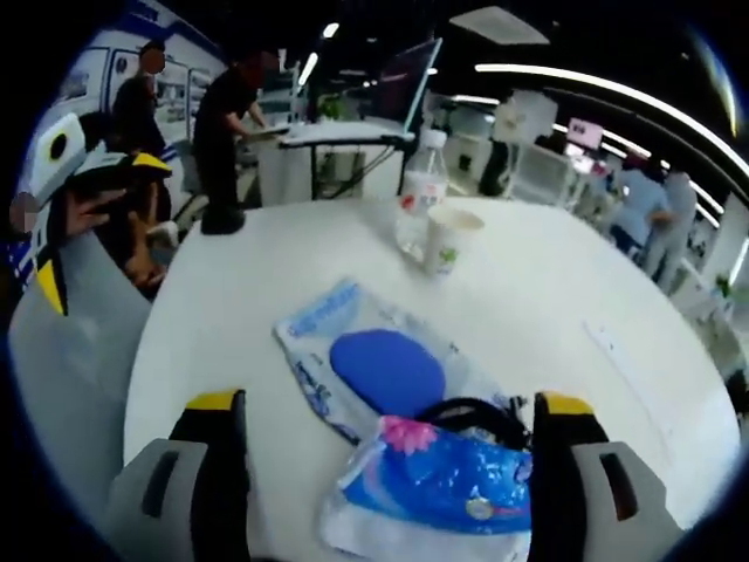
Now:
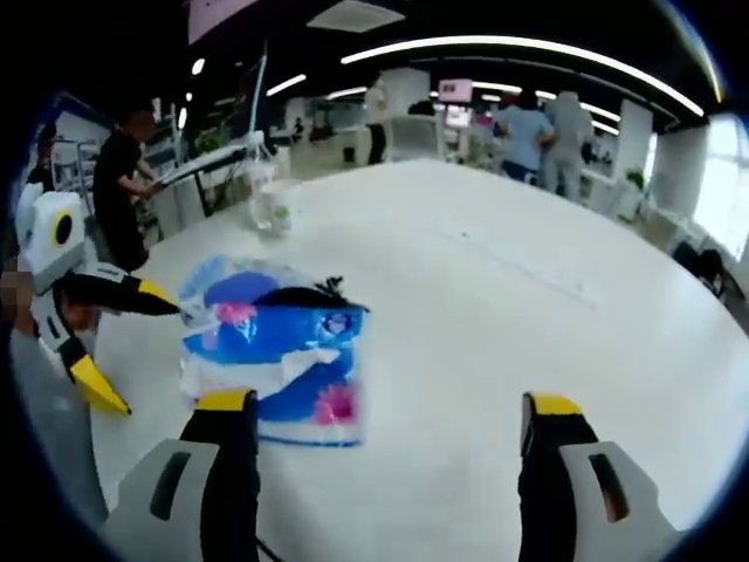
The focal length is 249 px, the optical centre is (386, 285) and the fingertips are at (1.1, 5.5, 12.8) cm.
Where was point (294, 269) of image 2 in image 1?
[462, 354]
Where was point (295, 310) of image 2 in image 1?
[486, 450]
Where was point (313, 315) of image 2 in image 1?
[504, 463]
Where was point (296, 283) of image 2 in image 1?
[471, 388]
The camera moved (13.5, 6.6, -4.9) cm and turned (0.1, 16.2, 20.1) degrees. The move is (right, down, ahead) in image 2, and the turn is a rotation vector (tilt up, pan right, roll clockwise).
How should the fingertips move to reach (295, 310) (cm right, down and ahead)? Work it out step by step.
Match in image 1: (486, 450)
Lens distortion: too large to triangulate
Depth ≈ 19.4 cm
Right of the camera ≈ -7.4 cm
Down from the camera ≈ 2.0 cm
Offset = (right, down, depth) − fingertips = (-7.4, 2.0, 19.4) − (1.1, 5.5, 12.8) = (-8.5, -3.5, 6.6) cm
If I closed now, would that point be between the fingertips? no
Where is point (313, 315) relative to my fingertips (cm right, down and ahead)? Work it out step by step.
Match in image 1: (504, 463)
Lens distortion: too large to triangulate
Depth ≈ 19.0 cm
Right of the camera ≈ -5.8 cm
Down from the camera ≈ 2.3 cm
Offset = (right, down, depth) − fingertips = (-5.8, 2.3, 19.0) − (1.1, 5.5, 12.8) = (-6.9, -3.2, 6.2) cm
If I closed now, would that point be between the fingertips? no
